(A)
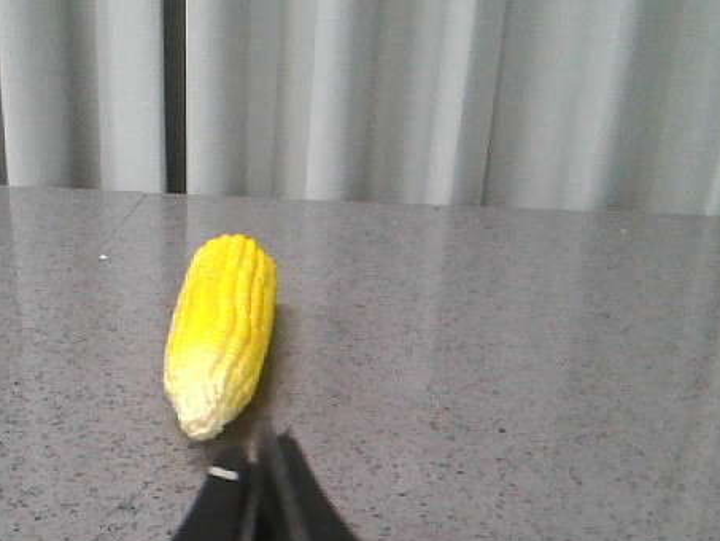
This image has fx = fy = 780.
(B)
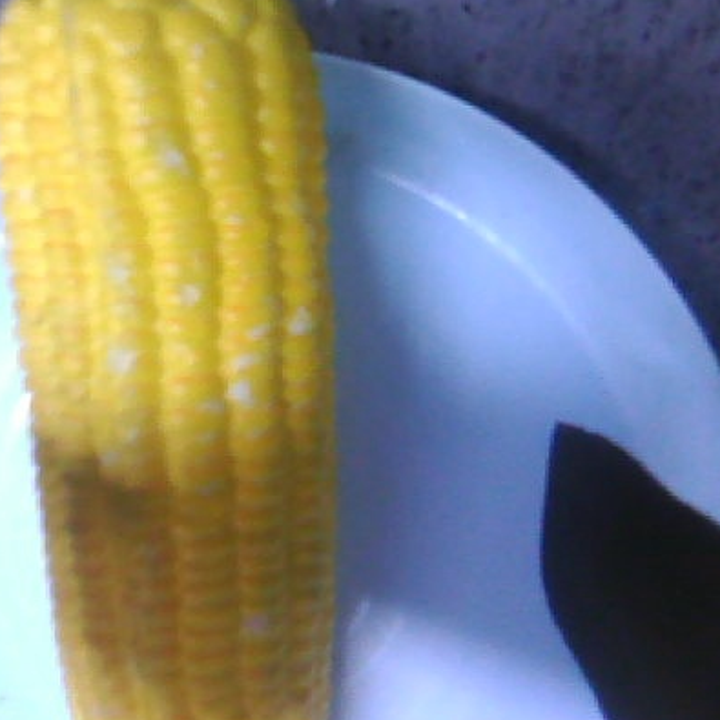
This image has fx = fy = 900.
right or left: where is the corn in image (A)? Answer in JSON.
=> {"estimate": "left"}
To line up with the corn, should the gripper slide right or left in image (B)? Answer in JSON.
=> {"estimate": "left"}
